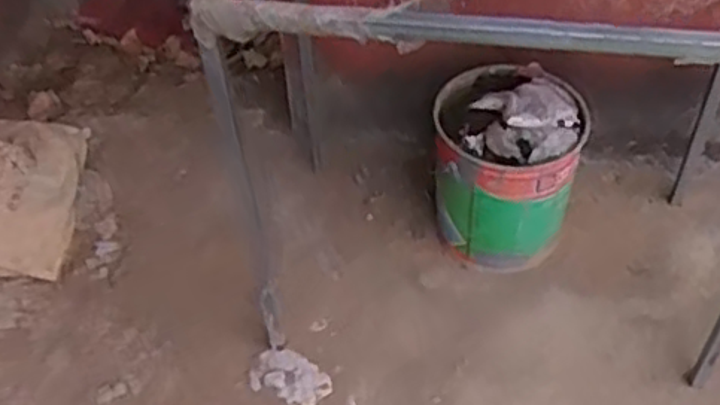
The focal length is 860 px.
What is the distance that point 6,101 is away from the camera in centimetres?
247.4

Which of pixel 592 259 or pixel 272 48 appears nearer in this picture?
pixel 592 259

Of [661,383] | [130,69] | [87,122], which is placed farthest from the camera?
[130,69]

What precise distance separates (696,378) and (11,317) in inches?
54.89

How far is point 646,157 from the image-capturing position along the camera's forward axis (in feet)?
6.669

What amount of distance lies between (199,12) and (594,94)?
114.1 cm

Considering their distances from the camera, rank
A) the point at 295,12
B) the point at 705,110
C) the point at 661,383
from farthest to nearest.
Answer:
1. the point at 705,110
2. the point at 661,383
3. the point at 295,12

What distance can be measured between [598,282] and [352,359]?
56.4 cm

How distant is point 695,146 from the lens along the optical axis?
192.5cm

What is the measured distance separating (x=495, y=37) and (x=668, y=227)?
1.002 meters

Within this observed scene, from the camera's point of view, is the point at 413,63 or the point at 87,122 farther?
the point at 87,122

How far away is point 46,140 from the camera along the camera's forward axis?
2.158 m

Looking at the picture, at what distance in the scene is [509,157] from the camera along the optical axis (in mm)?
1668

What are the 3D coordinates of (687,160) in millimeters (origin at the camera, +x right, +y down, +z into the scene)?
(758, -98, 1959)

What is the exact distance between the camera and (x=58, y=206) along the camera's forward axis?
1987mm

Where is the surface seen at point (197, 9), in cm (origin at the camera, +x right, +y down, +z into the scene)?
(-21.8, -25.9, 117.1)

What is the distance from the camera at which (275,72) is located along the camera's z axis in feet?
7.815

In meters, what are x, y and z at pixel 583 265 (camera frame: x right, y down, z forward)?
(0.490, 0.139, 1.861)

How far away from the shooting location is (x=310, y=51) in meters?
2.006

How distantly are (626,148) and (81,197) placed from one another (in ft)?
4.281

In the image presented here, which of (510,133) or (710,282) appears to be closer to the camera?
(510,133)

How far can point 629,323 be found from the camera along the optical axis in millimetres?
1733

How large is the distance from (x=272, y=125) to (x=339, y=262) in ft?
1.690
